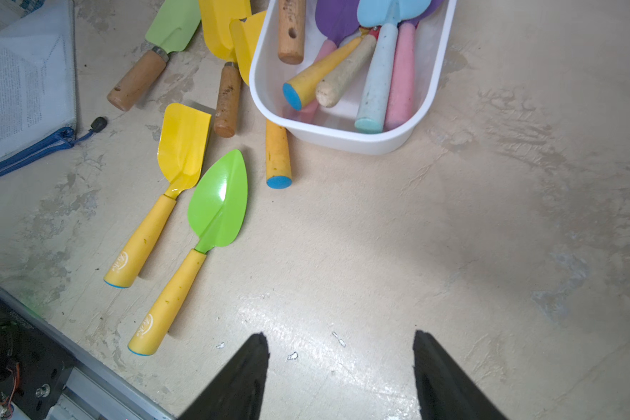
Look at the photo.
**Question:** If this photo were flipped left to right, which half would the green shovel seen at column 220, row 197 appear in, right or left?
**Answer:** right

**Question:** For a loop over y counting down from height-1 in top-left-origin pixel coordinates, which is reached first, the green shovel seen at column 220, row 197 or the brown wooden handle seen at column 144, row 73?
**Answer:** the green shovel

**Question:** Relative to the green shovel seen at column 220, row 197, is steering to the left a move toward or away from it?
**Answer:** toward

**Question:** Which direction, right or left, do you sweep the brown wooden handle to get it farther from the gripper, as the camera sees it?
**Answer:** left

